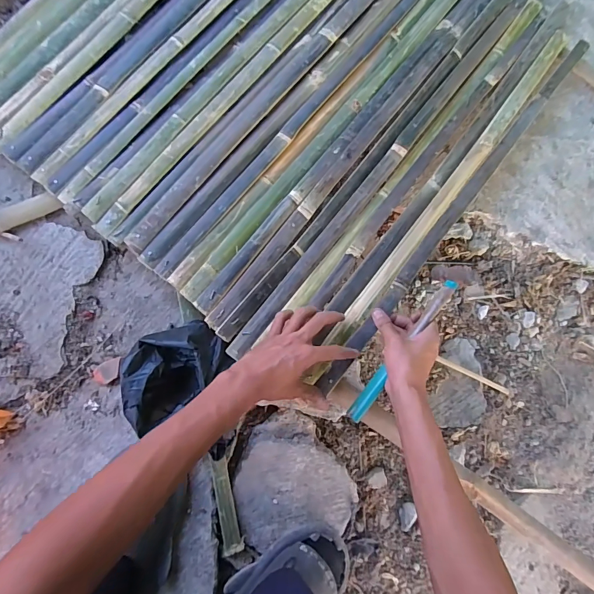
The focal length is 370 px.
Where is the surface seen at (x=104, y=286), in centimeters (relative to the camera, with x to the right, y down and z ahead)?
(-32.8, -1.7, 62.9)

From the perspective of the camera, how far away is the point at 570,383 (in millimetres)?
713

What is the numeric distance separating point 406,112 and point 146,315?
0.583m

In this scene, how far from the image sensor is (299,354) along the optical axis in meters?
0.483

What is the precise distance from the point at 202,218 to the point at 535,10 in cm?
80.1

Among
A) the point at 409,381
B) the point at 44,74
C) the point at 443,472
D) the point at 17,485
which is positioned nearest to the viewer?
the point at 443,472

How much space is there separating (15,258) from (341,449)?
2.084 feet

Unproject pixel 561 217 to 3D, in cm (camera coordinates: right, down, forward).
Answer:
(52.1, -15.7, 72.5)

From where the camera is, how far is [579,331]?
733 millimetres

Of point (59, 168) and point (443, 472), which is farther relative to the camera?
point (59, 168)

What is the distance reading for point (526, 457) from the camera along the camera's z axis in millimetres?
682

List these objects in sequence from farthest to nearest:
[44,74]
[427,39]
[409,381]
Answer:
[427,39]
[44,74]
[409,381]

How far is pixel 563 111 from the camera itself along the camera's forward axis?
2.512 feet

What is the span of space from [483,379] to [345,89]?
58.4cm

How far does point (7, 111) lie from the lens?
0.614m

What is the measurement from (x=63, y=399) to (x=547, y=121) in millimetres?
1044

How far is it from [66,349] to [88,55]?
505mm

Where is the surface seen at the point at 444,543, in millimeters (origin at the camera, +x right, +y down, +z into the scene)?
(160, 267, 399)

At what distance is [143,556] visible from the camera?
19.87 inches

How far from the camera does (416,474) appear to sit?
0.450 m

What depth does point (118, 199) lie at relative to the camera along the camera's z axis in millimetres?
600

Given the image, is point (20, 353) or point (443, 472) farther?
point (20, 353)

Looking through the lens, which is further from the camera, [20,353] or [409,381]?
[20,353]
